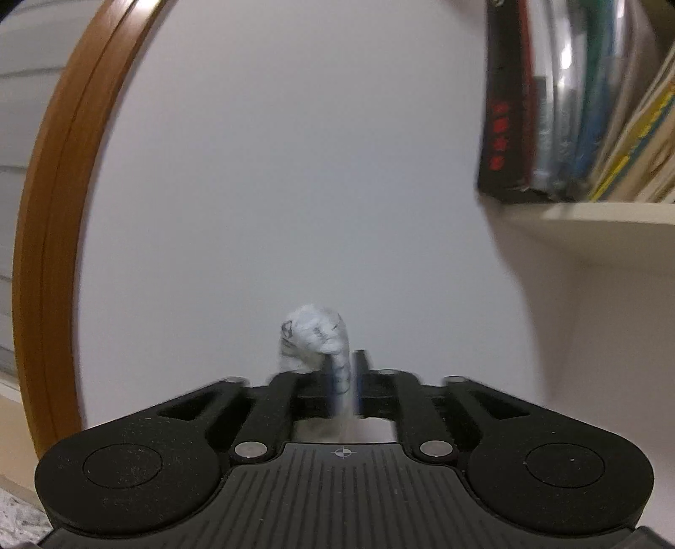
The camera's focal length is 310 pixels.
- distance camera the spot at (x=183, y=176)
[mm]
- 217 mm
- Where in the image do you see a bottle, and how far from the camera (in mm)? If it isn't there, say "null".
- null
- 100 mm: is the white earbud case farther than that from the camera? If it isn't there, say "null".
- null
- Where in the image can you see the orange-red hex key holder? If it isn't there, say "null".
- null
